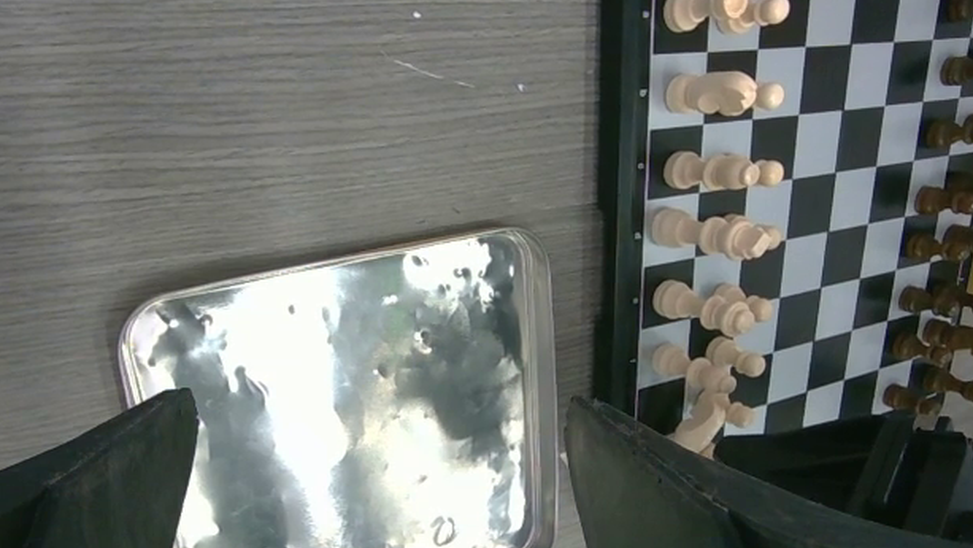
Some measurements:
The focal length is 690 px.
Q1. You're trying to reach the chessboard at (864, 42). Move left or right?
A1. right

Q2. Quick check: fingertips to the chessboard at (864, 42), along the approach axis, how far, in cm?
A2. approximately 24.6 cm

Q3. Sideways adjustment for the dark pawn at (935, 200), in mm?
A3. right by 310 mm

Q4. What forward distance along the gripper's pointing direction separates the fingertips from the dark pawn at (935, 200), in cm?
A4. approximately 21.4 cm

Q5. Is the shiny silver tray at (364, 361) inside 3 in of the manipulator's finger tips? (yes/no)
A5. no

